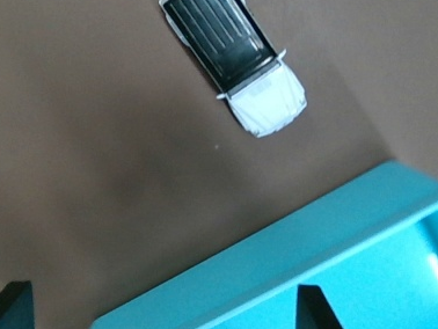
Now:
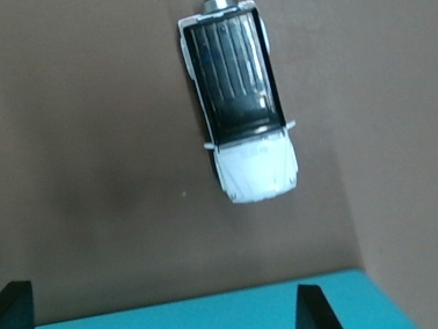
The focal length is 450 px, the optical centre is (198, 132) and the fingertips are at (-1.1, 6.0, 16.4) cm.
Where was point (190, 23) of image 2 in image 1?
out of view
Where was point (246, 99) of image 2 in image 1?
[235, 44]
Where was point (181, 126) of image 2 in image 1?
[193, 89]
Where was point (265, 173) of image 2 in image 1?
[277, 102]
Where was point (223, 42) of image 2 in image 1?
[199, 4]
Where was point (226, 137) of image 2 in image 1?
[231, 83]
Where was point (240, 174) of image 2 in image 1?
[255, 111]
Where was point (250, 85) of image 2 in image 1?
[234, 32]
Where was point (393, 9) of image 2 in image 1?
out of view
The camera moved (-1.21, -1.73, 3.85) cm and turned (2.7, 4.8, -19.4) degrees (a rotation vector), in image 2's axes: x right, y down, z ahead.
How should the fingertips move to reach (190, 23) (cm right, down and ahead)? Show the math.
Same point in image 1: out of view, so can't triangulate
Depth by eye ≈ 25.5 cm
Right of the camera = (x - centre x) × depth / focal length = (190 - 198) × 25.5 / 450 = -0.5 cm
Down from the camera = (y - centre y) × depth / focal length = (23 - 132) × 25.5 / 450 = -6.2 cm
Offset = (right, down, depth) - fingertips = (-0.5, -6.2, 25.5) - (-1.1, 6.0, 16.4) = (0.6, -12.2, 9.1) cm
If I closed now, would that point be between the fingertips? no
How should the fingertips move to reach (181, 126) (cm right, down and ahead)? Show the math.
Same point in image 1: (193, 89)
Lens distortion: small
With the camera's turn undone = (193, 89) rotated by (-2.7, -4.8, 19.4) degrees = (167, 104)
Parallax in y = 104 - 126 = -22 px
Pixels from centre = 104 - 132 = -28 px
Depth = (focal length × move down - pixels from centre × move ahead) / parallax = (450 × (-1.73) - (-28) × 3.85) / (-22) = (-778.5 - (-107.8)) / (-22) = -670.7 / (-22) = 30.5 cm
Right of the camera = (x - centre x) × depth / focal length = (181 - 198) × 30.5 / 450 = -1.2 cm
Down from the camera = (y - centre y) × depth / focal length = (126 - 132) × 30.5 / 450 = -0.4 cm
Offset = (right, down, depth) - fingertips = (-1.2, -0.4, 30.5) - (-1.1, 6.0, 16.4) = (-0.1, -6.4, 14.1) cm
If I closed now, would that point be between the fingertips? no
